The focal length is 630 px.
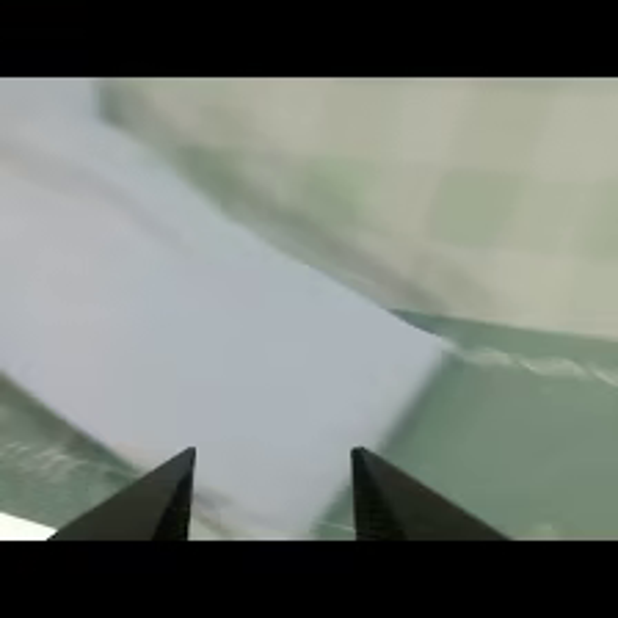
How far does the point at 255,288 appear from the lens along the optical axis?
0.389 m

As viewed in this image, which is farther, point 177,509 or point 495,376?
point 495,376

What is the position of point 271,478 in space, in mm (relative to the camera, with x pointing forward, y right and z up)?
(403, 2, -86)

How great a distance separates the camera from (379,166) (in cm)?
34.8

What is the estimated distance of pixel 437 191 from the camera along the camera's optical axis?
0.337 metres

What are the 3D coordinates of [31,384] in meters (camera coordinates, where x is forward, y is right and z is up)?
(0.475, -0.177, -0.031)

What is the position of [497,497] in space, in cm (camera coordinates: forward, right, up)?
(34.5, 12.5, -8.4)

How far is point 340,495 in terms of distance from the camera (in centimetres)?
38.4

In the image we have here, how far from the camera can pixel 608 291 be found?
0.311 m

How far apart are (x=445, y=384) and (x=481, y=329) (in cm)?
3.6

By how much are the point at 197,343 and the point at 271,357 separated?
5.3 centimetres

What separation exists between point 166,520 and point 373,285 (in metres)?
0.233

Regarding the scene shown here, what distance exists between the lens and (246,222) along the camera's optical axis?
1.264 ft

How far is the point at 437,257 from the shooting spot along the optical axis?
34.2cm

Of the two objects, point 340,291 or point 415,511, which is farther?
point 340,291

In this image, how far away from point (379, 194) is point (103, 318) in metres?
0.208

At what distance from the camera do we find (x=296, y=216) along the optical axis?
0.372 meters

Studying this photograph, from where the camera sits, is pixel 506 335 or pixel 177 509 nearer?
pixel 177 509

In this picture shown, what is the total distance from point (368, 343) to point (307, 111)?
13.7 cm

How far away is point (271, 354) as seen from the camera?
1.283 feet

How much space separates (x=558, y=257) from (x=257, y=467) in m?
0.214
